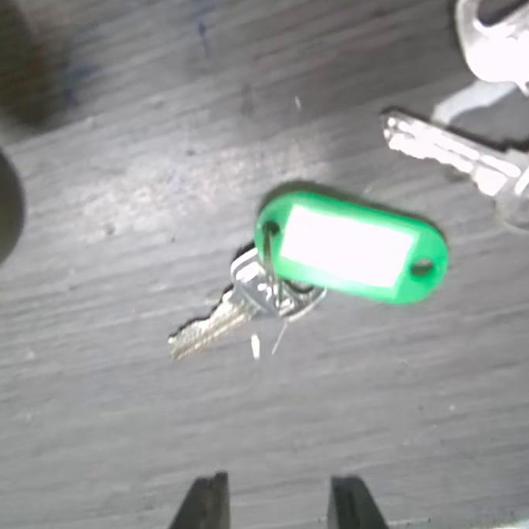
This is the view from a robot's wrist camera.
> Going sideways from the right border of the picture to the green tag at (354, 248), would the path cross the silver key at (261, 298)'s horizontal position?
no
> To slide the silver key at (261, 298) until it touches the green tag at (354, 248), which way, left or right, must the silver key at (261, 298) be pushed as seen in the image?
right
